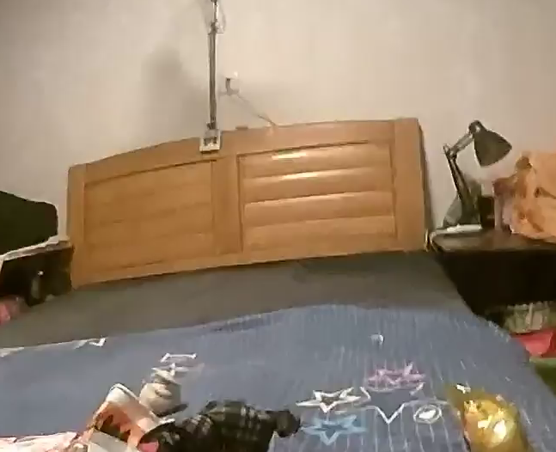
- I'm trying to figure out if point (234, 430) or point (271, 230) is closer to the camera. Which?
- point (234, 430)
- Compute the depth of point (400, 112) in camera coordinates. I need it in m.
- 2.05 m
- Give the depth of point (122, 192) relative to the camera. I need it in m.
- 2.19 m
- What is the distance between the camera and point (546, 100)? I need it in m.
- 1.94 m
